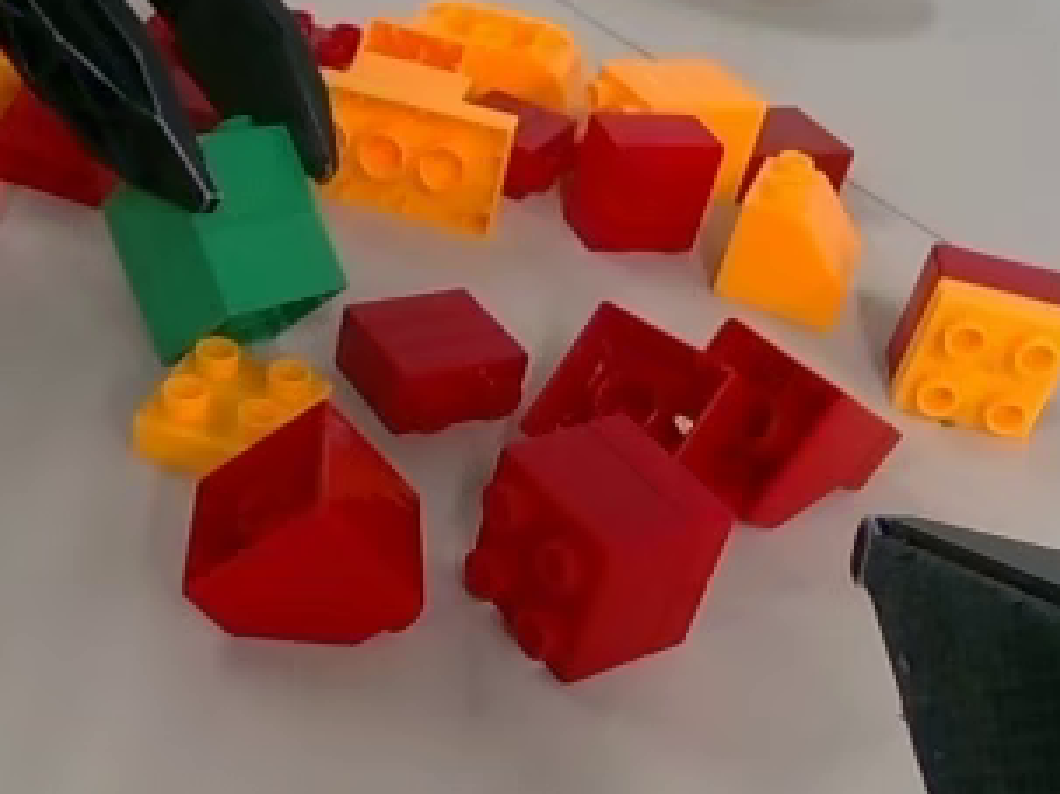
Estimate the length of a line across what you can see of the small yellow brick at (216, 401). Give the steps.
Actual size ~ 3.4 cm
Opposite edges: (135, 453), (279, 361)
Size in the image = sqrt((279 - 135)**2 + (453 - 361)**2) = 171 px
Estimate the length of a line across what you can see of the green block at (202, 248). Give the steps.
Actual size ~ 4.4 cm
Opposite edges: (126, 279), (321, 201)
Size in the image = sqrt((321 - 126)**2 + (279 - 201)**2) = 210 px
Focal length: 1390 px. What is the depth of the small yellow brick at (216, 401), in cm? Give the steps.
Distance = focal length * actual size / size in the image = 1390 * 3.4 / 171 = 27.6 cm
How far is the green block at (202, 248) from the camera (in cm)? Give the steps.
Distance = focal length * actual size / size in the image = 1390 * 4.4 / 210 = 29.1 cm
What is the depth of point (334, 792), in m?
0.216
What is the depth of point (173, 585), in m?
0.247
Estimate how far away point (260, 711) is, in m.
0.227
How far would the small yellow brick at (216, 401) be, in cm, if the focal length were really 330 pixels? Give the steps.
Distance = focal length * actual size / size in the image = 330 * 3.4 / 171 = 6.6 cm
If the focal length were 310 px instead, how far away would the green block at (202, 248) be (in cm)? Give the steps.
Distance = focal length * actual size / size in the image = 310 * 4.4 / 210 = 6.5 cm
